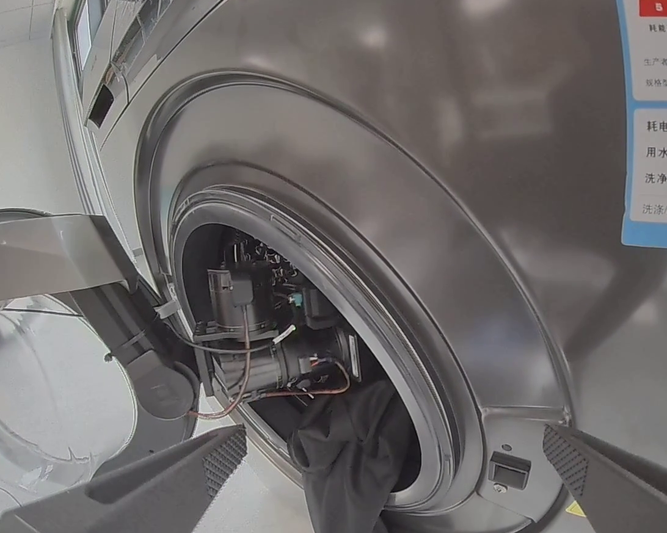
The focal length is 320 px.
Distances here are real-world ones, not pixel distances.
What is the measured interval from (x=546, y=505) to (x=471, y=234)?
0.16m

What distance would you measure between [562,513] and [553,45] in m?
0.21

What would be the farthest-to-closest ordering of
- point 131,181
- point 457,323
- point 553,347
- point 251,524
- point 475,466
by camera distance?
point 251,524
point 131,181
point 475,466
point 457,323
point 553,347

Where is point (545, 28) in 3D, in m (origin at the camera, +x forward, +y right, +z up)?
(0.056, 0.050, 0.060)

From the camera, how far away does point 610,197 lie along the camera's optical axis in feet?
0.20

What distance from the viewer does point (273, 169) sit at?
0.15 metres

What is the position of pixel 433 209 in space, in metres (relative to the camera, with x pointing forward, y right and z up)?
(0.102, 0.033, 0.019)

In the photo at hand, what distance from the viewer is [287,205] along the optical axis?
0.516ft

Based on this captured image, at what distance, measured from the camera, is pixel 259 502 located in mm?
609

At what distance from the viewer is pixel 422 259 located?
0.380 ft

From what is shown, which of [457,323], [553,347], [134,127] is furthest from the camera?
[134,127]

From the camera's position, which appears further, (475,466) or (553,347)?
(475,466)

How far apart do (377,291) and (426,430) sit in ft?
0.29

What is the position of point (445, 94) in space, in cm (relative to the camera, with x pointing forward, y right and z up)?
(8.1, 3.1, 5.0)

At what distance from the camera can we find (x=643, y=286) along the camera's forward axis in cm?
6.3

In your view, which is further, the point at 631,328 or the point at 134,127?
the point at 134,127

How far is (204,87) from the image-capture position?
0.15 meters

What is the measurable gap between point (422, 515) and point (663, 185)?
29.7 centimetres

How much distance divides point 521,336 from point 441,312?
0.03m

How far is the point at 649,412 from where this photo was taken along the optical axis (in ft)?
0.23

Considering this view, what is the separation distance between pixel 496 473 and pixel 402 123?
0.598 ft

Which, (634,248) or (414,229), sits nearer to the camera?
(634,248)

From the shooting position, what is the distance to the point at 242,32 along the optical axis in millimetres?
120
